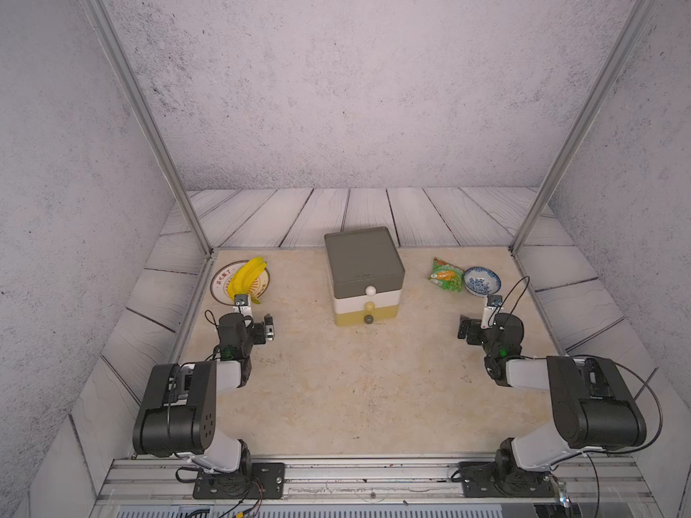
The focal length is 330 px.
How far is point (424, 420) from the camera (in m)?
0.84
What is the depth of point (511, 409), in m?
0.86
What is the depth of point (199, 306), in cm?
109.7
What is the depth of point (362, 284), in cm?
88.4
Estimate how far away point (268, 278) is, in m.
1.13
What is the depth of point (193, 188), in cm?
107.8
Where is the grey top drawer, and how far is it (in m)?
(363, 262), 0.911 m
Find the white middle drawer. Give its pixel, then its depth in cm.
(383, 299), 94.5 cm
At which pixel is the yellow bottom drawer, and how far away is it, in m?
(369, 316), 0.998 m
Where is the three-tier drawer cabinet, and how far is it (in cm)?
(366, 267), 89.6 cm
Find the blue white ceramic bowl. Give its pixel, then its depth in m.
(478, 280), 1.117 m
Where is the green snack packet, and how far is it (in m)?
(446, 276), 1.083 m
